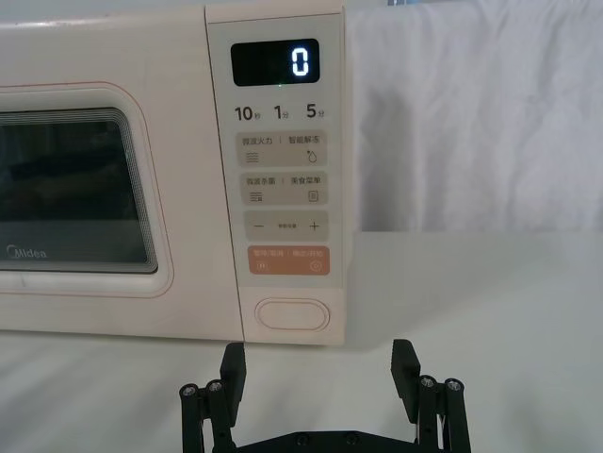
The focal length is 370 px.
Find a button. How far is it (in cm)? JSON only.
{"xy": [293, 315], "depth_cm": 28.5}
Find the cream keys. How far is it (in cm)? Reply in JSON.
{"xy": [283, 180], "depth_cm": 24.5}
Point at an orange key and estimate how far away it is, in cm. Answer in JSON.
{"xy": [289, 260], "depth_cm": 26.7}
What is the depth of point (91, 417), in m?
0.253
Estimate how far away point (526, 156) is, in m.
0.557
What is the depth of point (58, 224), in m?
0.286
